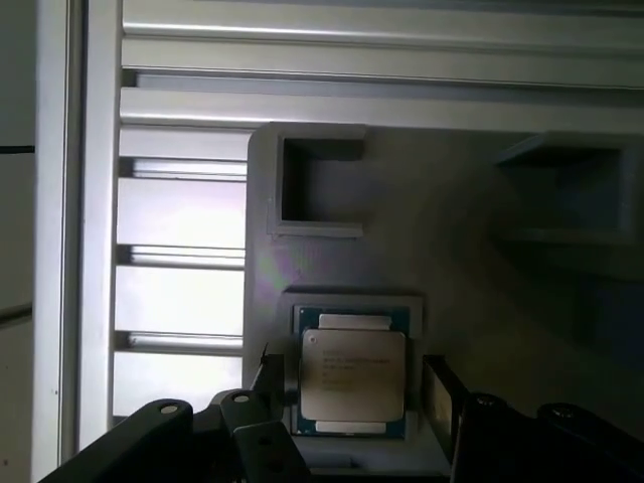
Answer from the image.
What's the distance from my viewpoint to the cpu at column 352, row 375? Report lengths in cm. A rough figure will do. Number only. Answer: 16
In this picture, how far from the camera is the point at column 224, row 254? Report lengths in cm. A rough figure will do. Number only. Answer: 18
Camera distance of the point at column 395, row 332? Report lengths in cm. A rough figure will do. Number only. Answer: 16
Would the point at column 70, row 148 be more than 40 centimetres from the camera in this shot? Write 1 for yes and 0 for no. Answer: 0
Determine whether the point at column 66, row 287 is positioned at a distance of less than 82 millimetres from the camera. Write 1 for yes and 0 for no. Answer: 0
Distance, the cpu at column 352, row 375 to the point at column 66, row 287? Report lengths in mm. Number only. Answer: 135
